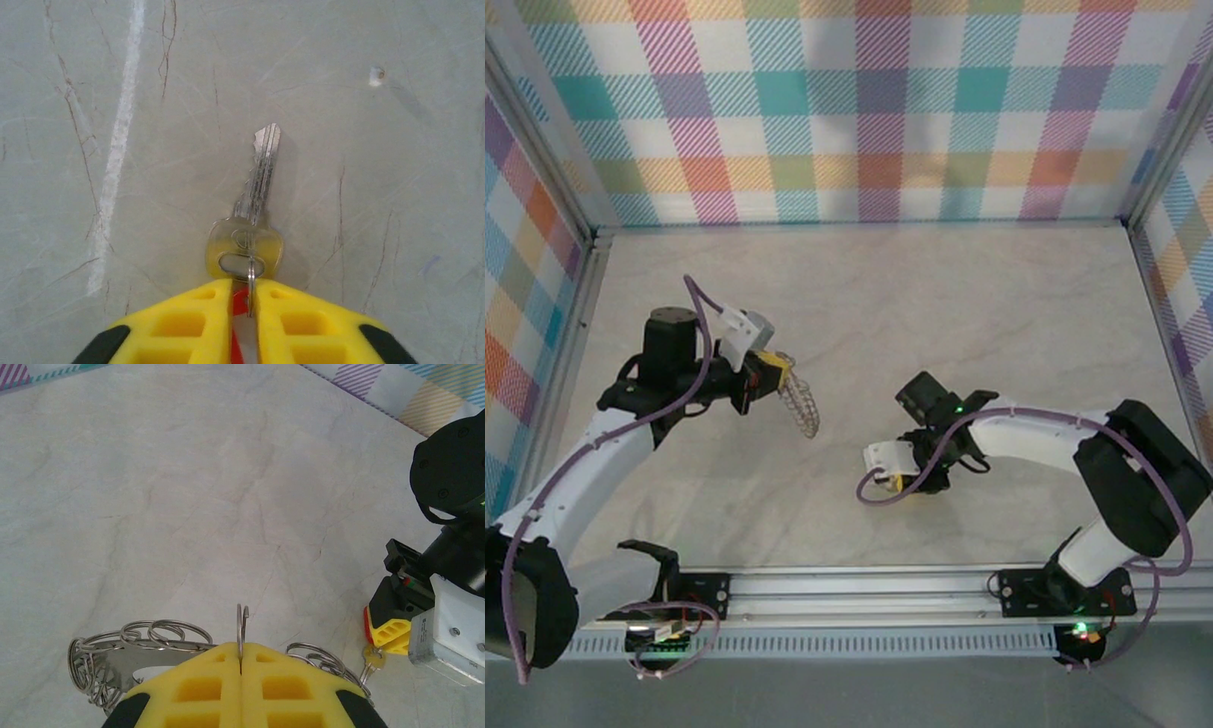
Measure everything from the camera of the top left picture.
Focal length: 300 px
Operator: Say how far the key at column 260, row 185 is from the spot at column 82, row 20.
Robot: 7.9 centimetres
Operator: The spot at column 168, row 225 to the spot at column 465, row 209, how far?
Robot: 9.9 centimetres
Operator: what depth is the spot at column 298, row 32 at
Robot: 9.6 centimetres
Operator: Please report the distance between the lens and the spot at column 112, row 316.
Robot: 9.9 centimetres
